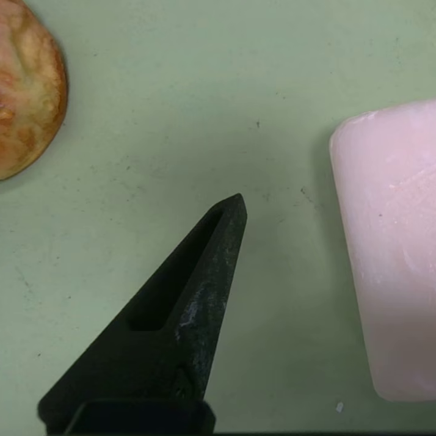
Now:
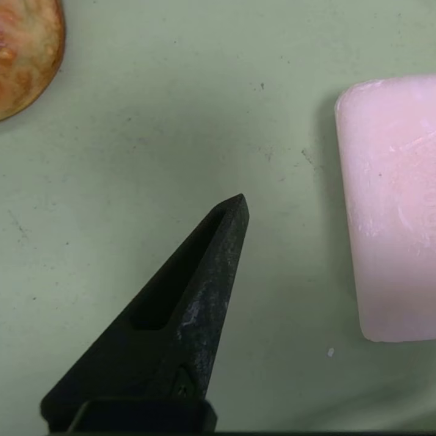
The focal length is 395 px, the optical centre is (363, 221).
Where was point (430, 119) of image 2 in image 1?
[430, 148]
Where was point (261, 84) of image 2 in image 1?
[257, 122]
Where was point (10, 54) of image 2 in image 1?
[8, 113]
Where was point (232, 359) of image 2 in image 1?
[235, 416]
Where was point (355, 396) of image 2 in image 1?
out of view
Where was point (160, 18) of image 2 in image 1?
[156, 64]
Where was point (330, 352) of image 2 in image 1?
[339, 406]
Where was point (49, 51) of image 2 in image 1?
[49, 107]
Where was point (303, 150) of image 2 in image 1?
[302, 188]
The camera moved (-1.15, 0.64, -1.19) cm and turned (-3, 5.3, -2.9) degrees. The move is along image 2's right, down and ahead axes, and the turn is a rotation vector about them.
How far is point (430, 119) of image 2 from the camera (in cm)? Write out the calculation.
Match in image 1: (430, 148)
Lens distortion: small
Corrected for the turn = (430, 148) rotated by (3, -5.3, 2.9) degrees = (398, 130)
Shift in x = 398 − 430 = -32 px
Pixels from centre = 398 − 363 = 35 px
Depth = (focal length × move right − pixels from centre × move ahead) / shift = (395 × (-1.15) − 35 × (-1.19)) / (-32) = (-454.25 − (-41.65)) / (-32) = -412.6 / (-32) = 12.9 cm
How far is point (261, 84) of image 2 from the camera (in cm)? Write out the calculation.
Match in image 1: (257, 122)
Lens distortion: small
Corrected for the turn = (257, 122) rotated by (3, -5.3, 2.9) degrees = (221, 90)
Shift in x = 221 − 261 = -40 px
Pixels from centre = 221 − 363 = -142 px
Depth = (focal length × move right − pixels from centre × move ahead) / shift = (395 × (-1.15) − (-142) × (-1.19)) / (-40) = (-454.25 − 168.98) / (-40) = -623.23 / (-40) = 15.6 cm
